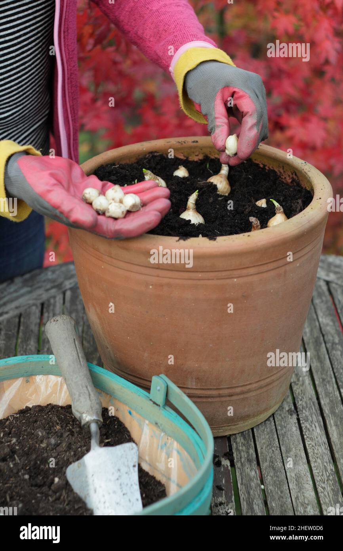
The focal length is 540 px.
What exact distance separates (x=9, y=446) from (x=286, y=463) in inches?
20.8

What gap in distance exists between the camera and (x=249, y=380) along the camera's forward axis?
106 cm

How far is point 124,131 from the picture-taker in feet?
6.34

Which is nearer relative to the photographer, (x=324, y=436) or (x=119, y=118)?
(x=324, y=436)

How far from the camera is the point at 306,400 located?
1.22m

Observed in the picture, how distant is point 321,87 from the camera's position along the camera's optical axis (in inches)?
73.6

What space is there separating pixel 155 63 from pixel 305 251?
0.61 meters

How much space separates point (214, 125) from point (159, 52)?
0.27 metres

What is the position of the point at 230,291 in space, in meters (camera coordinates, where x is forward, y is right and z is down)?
(0.92, 0.10, 0.03)

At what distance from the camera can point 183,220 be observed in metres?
1.03

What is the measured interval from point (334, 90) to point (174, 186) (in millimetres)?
1027

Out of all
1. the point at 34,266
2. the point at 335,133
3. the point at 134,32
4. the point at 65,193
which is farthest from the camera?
the point at 335,133

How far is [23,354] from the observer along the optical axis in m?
1.34

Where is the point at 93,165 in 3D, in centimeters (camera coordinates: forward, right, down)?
(121, -18, -25)

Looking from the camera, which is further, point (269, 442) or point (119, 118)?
point (119, 118)

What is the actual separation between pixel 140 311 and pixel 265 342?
0.25 meters

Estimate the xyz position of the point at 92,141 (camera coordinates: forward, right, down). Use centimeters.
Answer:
(286, -42, -72)

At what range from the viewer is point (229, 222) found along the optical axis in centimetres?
105

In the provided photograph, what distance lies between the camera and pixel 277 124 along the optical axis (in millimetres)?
1993

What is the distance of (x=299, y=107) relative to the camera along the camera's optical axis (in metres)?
2.01

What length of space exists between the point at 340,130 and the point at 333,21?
14.6 inches

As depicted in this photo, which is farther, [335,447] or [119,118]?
[119,118]

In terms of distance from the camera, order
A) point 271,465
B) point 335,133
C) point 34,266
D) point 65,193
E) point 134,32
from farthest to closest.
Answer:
point 335,133 → point 34,266 → point 134,32 → point 271,465 → point 65,193
